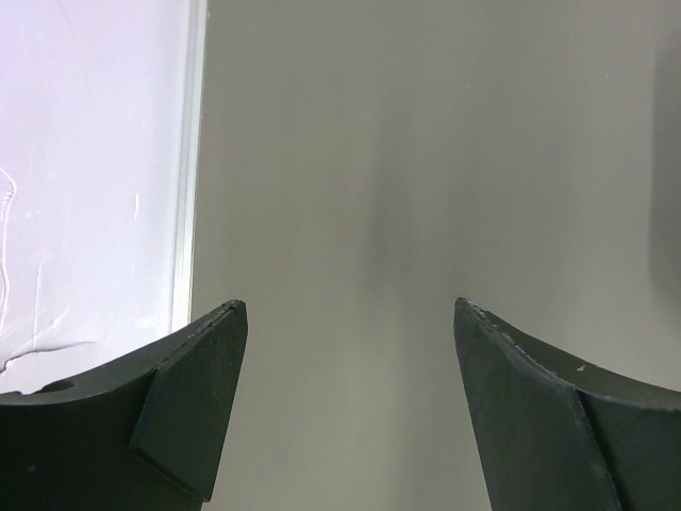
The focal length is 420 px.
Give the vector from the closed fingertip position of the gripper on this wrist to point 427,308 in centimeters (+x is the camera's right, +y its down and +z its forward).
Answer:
(5.6, 1.7, 14.5)

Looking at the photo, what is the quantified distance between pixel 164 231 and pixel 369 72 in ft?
0.83

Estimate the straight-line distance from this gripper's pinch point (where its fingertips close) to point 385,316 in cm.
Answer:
16.1

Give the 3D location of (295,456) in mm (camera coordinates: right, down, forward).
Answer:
(-40, 159, 329)

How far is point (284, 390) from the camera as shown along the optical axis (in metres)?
0.34

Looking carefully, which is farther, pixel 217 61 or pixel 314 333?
pixel 217 61

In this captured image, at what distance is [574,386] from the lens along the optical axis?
0.07 metres

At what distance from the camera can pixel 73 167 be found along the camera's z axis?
0.34 metres

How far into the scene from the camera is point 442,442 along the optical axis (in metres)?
0.29

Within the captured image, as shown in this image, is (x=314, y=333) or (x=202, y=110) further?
(x=202, y=110)

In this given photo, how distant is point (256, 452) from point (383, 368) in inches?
5.31

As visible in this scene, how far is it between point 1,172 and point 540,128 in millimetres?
374

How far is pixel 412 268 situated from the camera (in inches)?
11.78

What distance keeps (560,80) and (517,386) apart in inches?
9.73

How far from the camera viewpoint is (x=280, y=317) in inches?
13.36

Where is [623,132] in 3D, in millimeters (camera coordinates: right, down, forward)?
(170, -76, 252)

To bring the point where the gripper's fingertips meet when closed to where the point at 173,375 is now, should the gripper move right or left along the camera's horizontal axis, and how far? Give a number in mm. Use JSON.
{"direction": "left", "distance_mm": 38}

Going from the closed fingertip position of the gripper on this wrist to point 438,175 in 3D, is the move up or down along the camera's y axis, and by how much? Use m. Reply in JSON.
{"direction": "up", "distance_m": 0.077}

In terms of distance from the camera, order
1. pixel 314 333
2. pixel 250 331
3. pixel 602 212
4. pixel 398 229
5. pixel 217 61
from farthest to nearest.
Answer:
pixel 217 61, pixel 250 331, pixel 314 333, pixel 398 229, pixel 602 212

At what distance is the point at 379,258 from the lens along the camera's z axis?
0.31 metres

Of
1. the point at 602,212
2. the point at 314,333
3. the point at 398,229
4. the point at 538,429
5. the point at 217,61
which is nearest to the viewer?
the point at 538,429

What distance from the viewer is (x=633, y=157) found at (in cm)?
24.9

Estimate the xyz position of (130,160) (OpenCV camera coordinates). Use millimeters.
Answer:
(-203, -90, 388)

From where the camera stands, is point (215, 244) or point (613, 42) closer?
point (613, 42)

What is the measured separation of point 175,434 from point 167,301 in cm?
36.6

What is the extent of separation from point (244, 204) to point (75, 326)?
0.18 m

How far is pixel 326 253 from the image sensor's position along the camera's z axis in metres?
0.33
